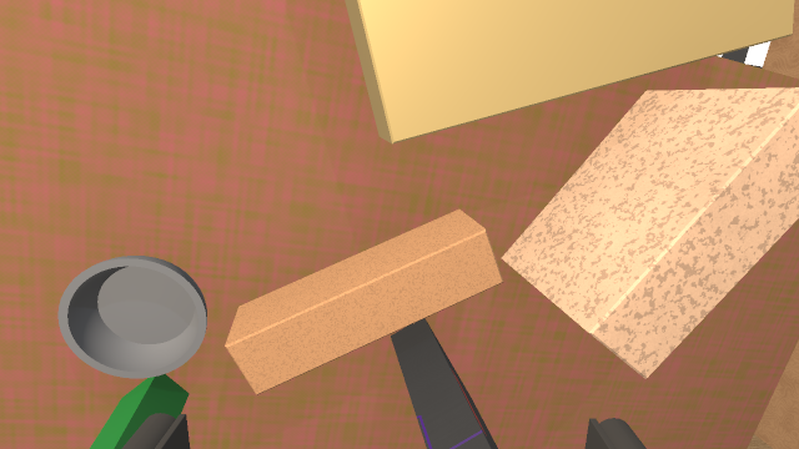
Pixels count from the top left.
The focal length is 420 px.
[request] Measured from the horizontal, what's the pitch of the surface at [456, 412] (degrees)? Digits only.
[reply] 90
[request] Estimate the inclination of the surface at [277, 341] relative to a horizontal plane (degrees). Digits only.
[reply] 0
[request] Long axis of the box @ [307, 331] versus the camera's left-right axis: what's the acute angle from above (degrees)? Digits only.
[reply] 22
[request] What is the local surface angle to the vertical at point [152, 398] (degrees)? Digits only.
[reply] 0
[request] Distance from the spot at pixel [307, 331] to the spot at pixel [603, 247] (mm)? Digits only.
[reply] 129
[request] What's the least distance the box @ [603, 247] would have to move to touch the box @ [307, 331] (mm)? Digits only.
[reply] 15
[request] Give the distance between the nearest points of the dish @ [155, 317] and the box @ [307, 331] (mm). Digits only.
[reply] 11
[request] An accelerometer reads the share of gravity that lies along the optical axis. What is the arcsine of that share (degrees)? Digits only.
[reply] 70
